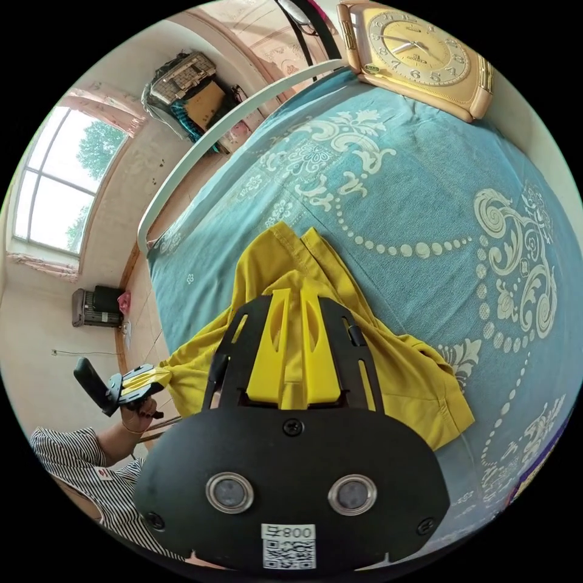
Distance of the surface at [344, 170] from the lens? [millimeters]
The depth is 259 mm.
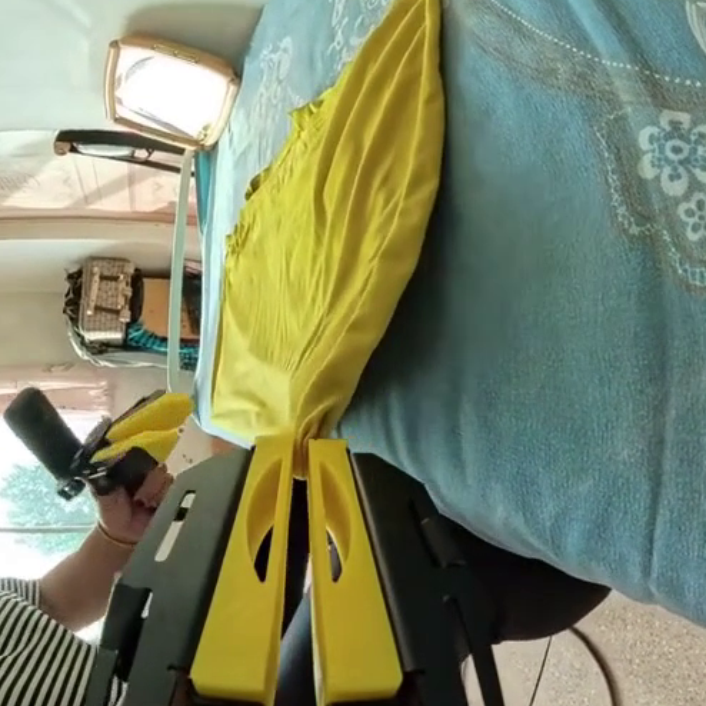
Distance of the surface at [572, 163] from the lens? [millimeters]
The depth is 202 mm.
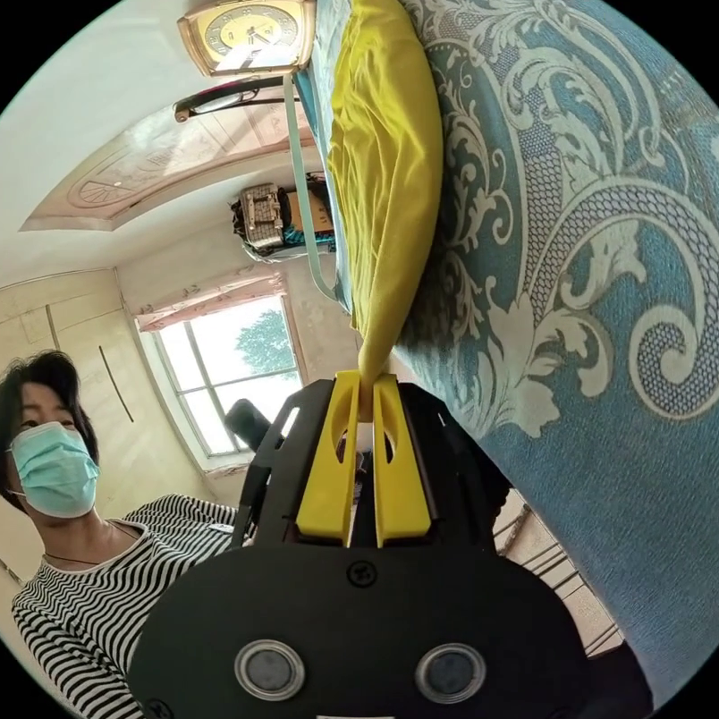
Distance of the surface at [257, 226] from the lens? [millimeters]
The depth is 2164 mm.
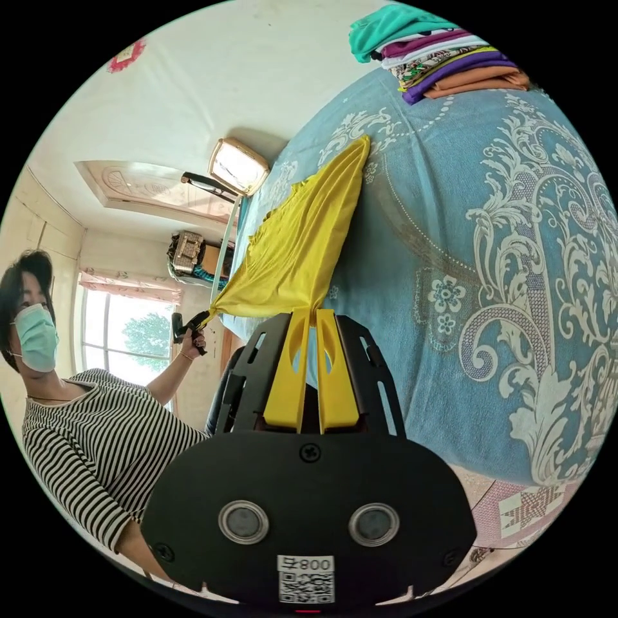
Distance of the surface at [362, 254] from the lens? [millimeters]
The depth is 303 mm.
